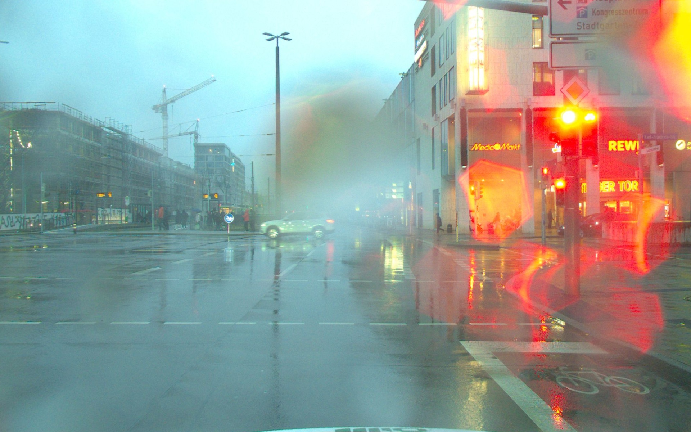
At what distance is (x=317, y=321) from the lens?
814 cm

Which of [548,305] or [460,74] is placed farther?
[460,74]

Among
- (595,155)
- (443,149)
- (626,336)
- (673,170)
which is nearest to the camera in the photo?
(626,336)

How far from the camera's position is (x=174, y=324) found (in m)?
7.69

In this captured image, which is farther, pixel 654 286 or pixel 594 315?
pixel 654 286

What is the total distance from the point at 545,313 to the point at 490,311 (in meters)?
0.81

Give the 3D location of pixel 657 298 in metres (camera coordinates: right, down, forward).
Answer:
(5.22, 1.40, 9.91)

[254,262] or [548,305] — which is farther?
[254,262]

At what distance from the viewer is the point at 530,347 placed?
6.68 meters

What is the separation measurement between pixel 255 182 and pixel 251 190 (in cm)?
60

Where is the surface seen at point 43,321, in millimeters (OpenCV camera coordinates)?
(-4138, 1398, 7798)

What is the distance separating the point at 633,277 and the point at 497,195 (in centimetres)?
3942

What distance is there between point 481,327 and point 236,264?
32.8 m

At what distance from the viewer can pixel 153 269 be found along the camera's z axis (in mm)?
14809

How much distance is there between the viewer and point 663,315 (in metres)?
8.40

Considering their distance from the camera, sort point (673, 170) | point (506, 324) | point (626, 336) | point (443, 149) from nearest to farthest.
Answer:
point (626, 336), point (506, 324), point (673, 170), point (443, 149)

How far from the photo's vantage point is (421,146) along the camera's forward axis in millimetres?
59277

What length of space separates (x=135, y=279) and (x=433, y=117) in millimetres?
44341

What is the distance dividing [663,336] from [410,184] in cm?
4998

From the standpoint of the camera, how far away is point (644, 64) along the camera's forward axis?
10.5m

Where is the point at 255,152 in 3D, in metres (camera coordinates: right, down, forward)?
(-6.47, -3.89, 39.32)

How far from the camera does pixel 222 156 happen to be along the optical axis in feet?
128

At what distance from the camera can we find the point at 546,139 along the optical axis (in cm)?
1097
